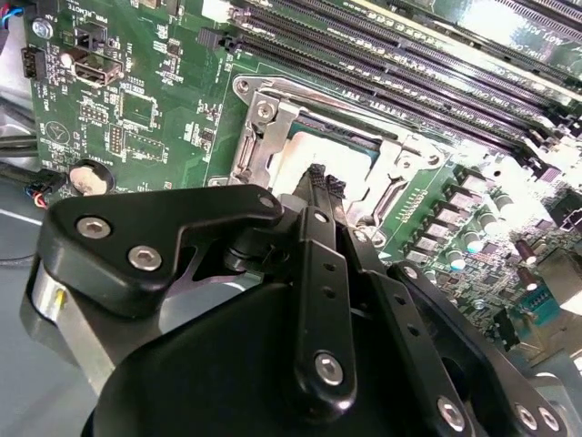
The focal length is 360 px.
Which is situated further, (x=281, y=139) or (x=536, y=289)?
(x=536, y=289)

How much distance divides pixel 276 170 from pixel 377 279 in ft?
0.301

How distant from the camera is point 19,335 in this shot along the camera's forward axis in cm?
17.0

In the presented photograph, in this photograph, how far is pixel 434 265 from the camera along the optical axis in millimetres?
212

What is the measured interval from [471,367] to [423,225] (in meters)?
0.109

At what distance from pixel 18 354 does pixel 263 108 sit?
0.527 feet

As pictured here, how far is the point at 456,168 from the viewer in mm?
172

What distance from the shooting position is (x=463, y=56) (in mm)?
140

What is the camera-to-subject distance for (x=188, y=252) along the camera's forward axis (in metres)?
0.095

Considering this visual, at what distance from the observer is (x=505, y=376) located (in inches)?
3.40

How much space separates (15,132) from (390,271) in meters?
0.216

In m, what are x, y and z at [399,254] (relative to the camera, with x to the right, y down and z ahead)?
(0.064, 0.022, 0.208)

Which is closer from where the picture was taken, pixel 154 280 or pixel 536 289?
pixel 154 280

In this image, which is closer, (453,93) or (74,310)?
(74,310)

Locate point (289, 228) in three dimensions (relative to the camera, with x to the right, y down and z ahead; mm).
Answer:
(0, 4, 118)

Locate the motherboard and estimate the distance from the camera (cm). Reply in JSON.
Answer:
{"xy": [146, 109], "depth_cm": 17.0}

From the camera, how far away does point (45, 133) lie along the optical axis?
0.185 meters

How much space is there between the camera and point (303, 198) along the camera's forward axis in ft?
0.471
